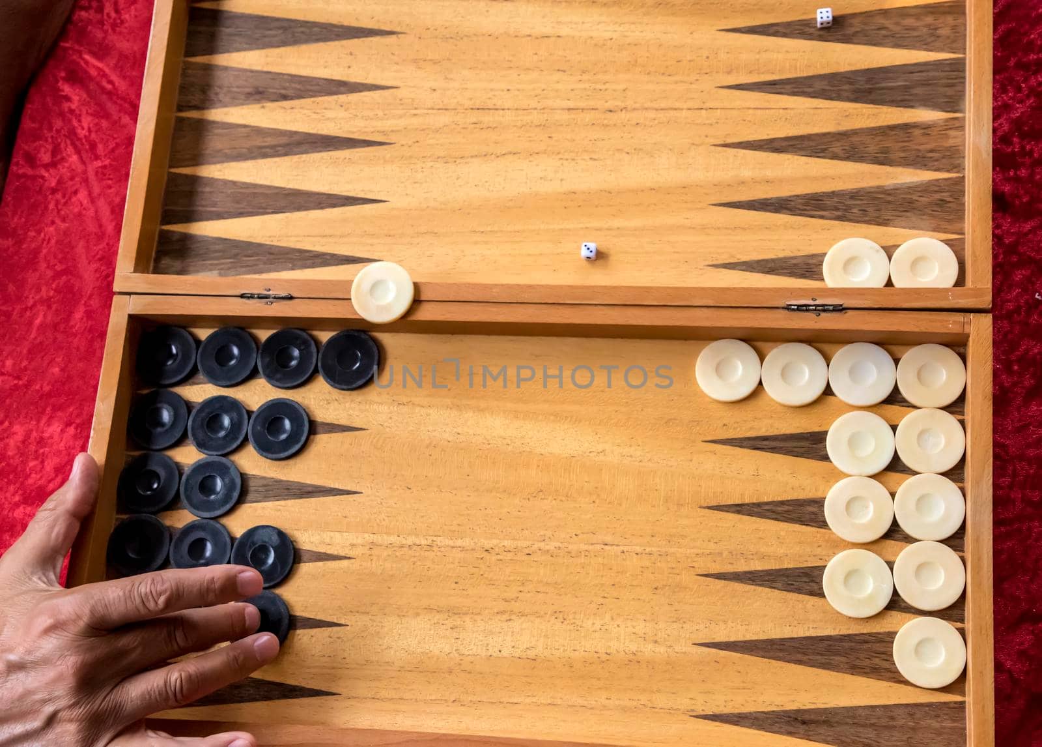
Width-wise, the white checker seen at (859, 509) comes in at 3 cm.
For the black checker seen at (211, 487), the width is 3 cm.
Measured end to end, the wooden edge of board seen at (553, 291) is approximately 41 cm.
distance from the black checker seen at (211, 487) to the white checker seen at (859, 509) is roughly 31 cm
